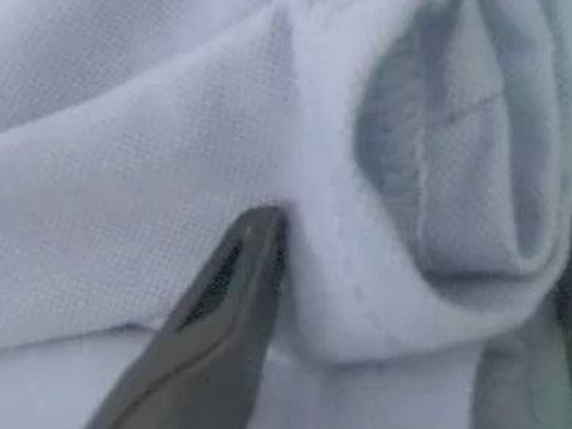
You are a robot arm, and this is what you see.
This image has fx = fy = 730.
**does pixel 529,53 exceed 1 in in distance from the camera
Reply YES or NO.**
YES.

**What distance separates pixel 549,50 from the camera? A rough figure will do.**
3 in.

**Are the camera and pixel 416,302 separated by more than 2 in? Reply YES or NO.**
YES.

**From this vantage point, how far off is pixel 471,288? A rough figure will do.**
3 in.

